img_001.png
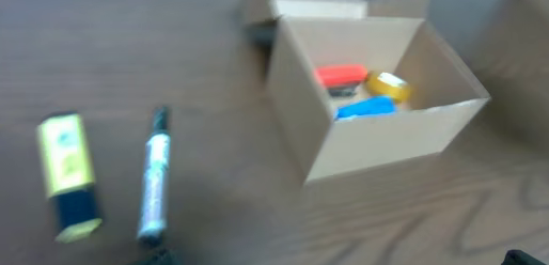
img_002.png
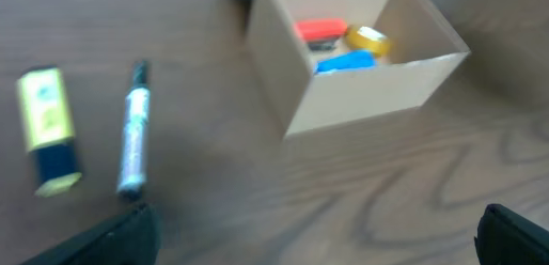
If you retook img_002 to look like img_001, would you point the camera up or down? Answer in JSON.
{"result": "up"}
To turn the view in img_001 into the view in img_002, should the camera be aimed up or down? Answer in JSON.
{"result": "down"}
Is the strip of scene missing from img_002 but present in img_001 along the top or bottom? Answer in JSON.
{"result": "top"}
